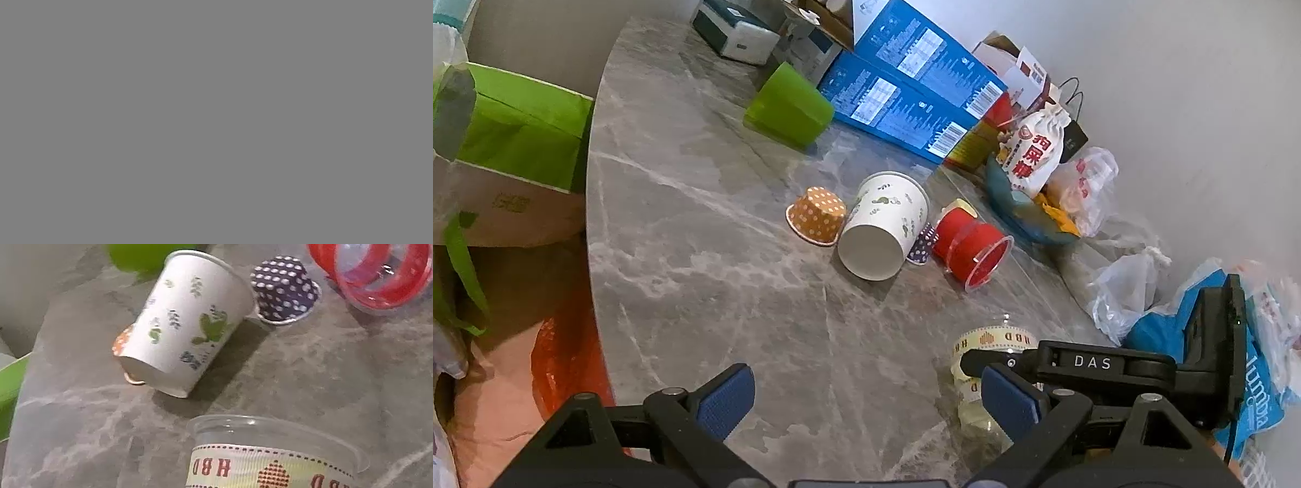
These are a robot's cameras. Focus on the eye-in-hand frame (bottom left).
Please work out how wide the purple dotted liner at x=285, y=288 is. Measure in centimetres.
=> 4.3 centimetres
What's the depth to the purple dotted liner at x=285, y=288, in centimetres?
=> 25.1 centimetres
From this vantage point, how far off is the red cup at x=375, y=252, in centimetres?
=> 24.9 centimetres
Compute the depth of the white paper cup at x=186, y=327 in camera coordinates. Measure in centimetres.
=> 22.9 centimetres
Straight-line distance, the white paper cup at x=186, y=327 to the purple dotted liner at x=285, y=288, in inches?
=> 2.9 inches
